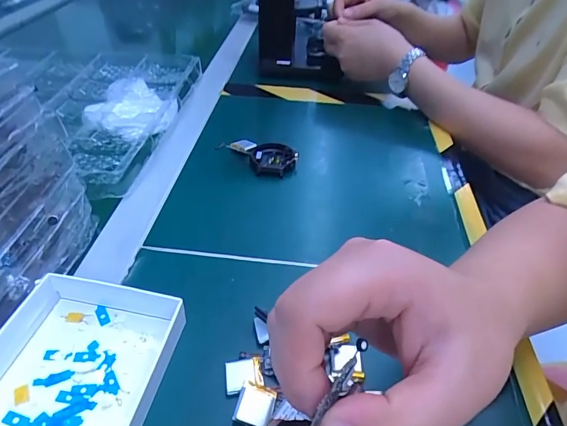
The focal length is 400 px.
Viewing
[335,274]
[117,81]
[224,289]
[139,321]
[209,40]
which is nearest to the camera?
[335,274]

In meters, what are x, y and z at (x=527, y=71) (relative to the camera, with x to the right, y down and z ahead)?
(0.314, -0.182, 0.520)

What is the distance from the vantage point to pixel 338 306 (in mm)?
138

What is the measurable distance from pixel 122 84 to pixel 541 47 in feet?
1.764

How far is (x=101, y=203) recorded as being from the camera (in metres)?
0.368

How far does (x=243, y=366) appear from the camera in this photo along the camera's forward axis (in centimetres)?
25.9

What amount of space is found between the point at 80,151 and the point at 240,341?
0.272m

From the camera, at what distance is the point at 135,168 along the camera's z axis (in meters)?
0.396

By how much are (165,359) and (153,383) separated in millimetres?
15

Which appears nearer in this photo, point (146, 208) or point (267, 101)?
point (146, 208)

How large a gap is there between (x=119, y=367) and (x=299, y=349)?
17.3cm

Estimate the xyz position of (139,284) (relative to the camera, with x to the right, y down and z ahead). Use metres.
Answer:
(-0.111, 0.055, 0.314)

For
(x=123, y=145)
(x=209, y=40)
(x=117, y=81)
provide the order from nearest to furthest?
(x=123, y=145), (x=117, y=81), (x=209, y=40)

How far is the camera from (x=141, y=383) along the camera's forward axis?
0.819 feet

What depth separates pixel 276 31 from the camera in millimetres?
706

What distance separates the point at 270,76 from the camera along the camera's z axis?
606 mm

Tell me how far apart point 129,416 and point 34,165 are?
0.180 metres

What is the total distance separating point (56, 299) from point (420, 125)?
44.0 cm

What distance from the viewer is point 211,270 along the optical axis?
0.326 meters

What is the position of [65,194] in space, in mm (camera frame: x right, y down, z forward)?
(-171, -14, 317)

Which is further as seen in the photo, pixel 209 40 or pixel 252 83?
pixel 209 40

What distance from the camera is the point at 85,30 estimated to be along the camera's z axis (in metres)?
1.322

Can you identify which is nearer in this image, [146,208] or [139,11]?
[146,208]
